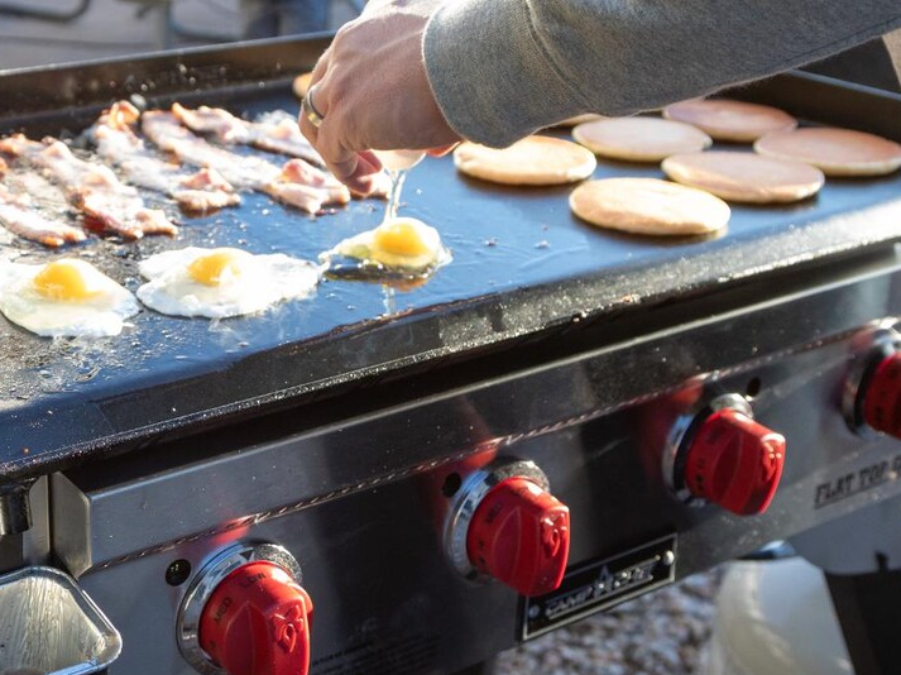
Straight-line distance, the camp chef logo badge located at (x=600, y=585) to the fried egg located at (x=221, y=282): 0.33m.
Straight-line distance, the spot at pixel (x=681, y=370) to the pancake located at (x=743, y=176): 0.25m.
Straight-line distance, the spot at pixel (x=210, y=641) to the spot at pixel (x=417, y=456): 0.17m.
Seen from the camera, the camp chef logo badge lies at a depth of 1.46m.
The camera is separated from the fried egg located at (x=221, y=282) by 1.44m.
